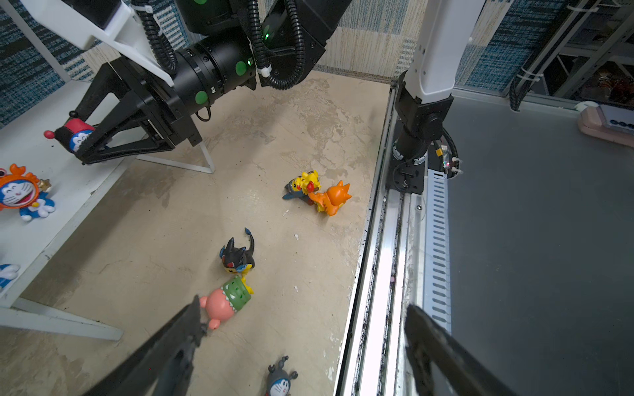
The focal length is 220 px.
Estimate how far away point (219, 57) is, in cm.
24.5
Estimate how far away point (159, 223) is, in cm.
40.4
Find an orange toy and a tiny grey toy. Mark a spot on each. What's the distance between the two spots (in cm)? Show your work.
Orange toy: at (331, 200), depth ≈ 39.2 cm
Tiny grey toy: at (278, 381), depth ≈ 25.8 cm
Difference in the image plane ≈ 20.7 cm
Depth difference = 39.2 − 25.8 = 13.4 cm
Straight-line distance = √(difference in the image plane² + depth difference²) = √(20.7² + 13.4²) = 24.7 cm
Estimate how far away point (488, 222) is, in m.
0.400
